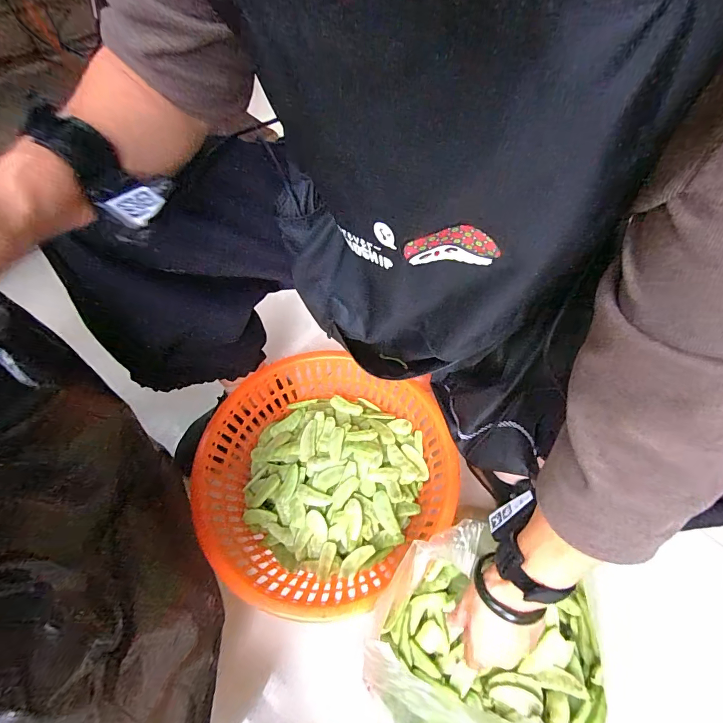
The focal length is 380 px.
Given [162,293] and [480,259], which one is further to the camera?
[162,293]

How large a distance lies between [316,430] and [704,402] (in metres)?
0.503

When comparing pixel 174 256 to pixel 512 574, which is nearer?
pixel 512 574

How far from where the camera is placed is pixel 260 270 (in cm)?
44.6

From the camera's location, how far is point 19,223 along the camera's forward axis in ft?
0.757

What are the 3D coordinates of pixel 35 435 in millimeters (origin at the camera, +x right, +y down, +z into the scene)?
(-220, 50, 257)

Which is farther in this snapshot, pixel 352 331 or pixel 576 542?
pixel 352 331

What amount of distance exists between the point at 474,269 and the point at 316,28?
161mm

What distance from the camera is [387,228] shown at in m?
0.239

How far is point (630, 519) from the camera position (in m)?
0.240

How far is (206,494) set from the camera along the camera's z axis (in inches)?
20.84

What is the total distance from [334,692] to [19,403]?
60.6cm

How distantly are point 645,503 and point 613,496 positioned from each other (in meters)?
0.016

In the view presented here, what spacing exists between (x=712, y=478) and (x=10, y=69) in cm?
202.2

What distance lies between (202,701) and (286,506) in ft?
0.747

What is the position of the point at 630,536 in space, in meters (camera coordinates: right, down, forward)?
(0.174, 0.114, 0.248)

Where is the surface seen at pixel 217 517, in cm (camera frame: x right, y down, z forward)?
(-19.8, 21.5, 52.7)

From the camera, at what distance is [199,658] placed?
409 millimetres

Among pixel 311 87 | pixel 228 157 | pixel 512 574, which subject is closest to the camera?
pixel 311 87

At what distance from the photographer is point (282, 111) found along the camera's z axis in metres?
0.219

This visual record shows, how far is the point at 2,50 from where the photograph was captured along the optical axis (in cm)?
125.5

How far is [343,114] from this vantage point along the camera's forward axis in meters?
0.208

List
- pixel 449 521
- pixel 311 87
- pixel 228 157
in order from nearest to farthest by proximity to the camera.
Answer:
pixel 311 87
pixel 228 157
pixel 449 521
